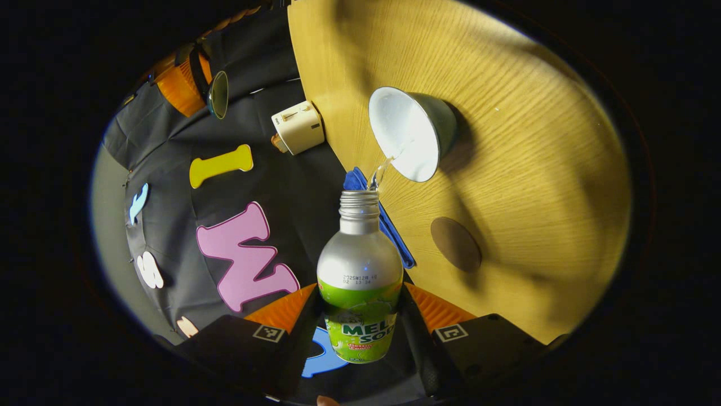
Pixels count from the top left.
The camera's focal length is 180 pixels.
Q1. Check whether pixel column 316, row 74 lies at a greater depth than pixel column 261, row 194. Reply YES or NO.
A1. NO.

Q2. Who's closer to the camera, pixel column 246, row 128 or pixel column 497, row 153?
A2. pixel column 497, row 153

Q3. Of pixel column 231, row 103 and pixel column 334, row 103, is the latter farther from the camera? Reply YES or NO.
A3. NO.

